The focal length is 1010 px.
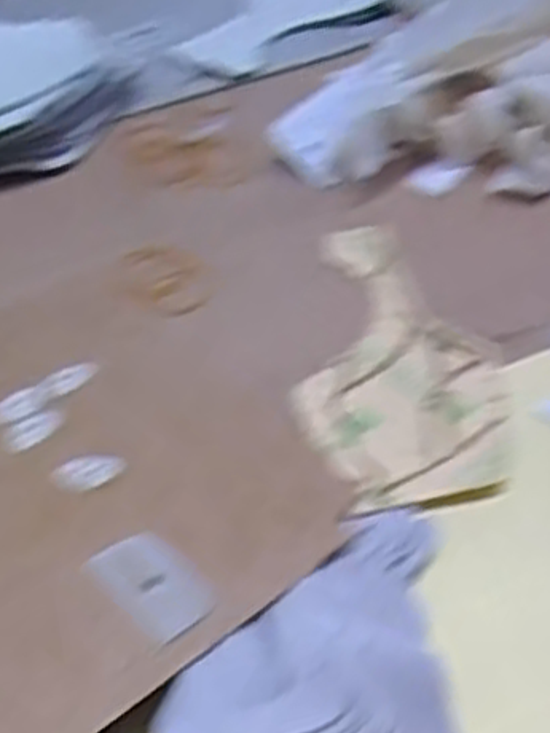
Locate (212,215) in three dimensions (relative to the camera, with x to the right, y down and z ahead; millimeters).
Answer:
(-36, -86, 597)

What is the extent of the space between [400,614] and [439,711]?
0.04m

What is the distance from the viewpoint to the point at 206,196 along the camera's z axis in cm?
61.3

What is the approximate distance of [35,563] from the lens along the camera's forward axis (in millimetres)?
400

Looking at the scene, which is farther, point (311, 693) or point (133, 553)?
point (133, 553)

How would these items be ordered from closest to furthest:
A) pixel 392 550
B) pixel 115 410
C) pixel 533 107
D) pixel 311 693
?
pixel 311 693
pixel 392 550
pixel 115 410
pixel 533 107

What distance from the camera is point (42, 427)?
0.46 m

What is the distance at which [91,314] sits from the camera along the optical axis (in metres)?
0.53

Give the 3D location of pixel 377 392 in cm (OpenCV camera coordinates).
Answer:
(4.9, 1.3, 49.1)

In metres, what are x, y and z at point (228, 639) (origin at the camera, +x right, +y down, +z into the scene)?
(-0.018, 0.104, 0.377)

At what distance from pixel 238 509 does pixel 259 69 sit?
39.5cm

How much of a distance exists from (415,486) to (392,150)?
26.4cm

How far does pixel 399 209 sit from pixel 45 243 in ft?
0.67

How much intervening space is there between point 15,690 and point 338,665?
0.391ft

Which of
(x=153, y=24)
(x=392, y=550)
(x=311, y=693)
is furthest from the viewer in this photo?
(x=153, y=24)

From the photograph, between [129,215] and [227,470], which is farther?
[129,215]

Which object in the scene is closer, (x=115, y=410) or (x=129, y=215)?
(x=115, y=410)

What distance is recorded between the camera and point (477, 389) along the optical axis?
49.4 cm

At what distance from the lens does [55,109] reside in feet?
2.07

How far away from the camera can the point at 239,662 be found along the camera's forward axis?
1.203 feet

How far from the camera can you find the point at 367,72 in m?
0.64

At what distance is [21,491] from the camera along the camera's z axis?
0.43 metres

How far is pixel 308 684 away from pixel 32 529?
0.456ft
